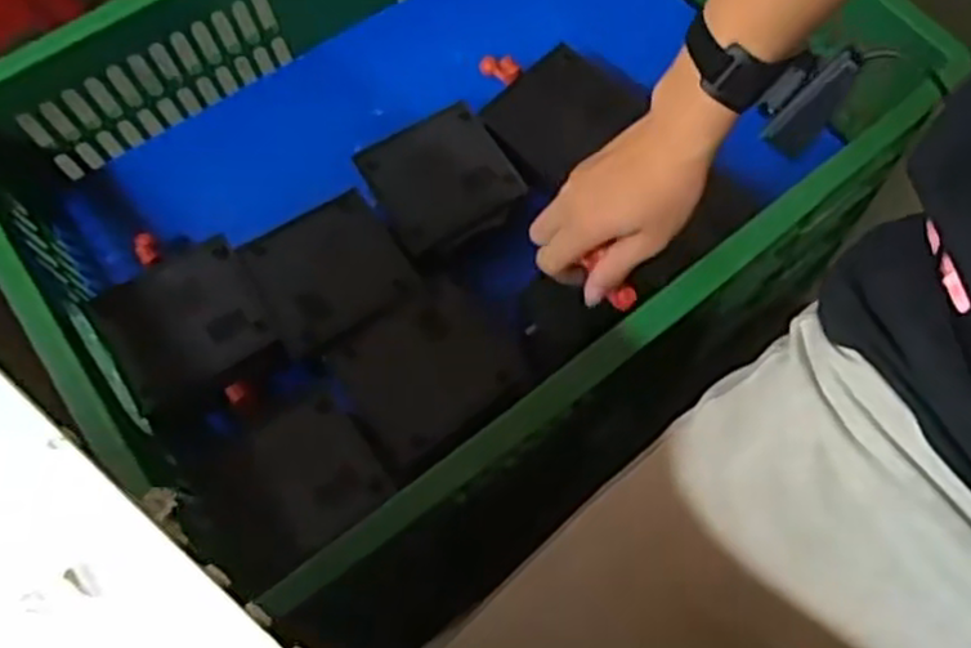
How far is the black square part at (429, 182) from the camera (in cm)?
72.8
